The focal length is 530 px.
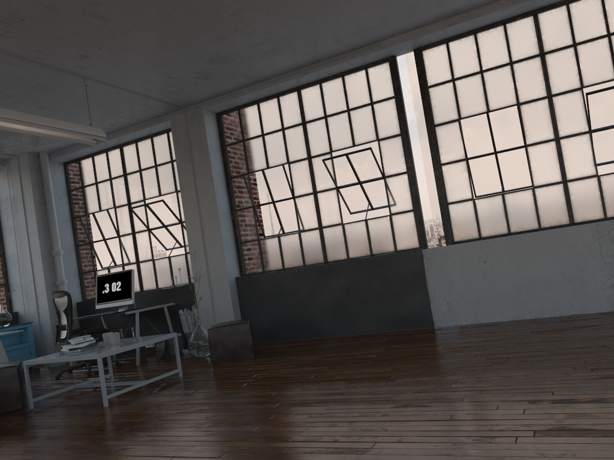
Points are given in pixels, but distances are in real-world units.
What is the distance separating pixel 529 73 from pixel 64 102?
17.2 ft

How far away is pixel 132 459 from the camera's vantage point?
2.95m

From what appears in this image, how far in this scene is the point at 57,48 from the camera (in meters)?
4.94

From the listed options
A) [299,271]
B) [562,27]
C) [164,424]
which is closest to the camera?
[164,424]

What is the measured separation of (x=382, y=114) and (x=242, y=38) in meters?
1.90

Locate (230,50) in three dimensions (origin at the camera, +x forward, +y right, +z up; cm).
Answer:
(556, -80, 204)

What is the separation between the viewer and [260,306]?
6938 mm

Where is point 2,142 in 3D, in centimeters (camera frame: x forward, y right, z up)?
(739, -424, 143)

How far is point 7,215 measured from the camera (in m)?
8.30

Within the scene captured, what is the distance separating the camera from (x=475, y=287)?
577cm

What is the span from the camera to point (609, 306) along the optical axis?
17.1 ft

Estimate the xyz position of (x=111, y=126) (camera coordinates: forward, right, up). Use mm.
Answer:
(7436, -2730, 1663)

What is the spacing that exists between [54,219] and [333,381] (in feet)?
19.5

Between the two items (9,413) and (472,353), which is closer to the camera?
(472,353)

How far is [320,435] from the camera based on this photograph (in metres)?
2.84

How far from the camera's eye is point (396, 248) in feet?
20.6

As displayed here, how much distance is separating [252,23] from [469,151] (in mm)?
2670

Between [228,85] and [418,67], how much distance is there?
2306 millimetres

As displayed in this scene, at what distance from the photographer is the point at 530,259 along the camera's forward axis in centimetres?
551

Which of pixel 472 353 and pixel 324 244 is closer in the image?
pixel 472 353

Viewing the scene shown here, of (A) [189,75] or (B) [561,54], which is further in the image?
(A) [189,75]

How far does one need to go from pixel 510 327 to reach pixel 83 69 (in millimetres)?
5039

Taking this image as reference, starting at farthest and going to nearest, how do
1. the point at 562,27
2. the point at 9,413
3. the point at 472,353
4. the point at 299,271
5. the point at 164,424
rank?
the point at 299,271 → the point at 562,27 → the point at 9,413 → the point at 472,353 → the point at 164,424
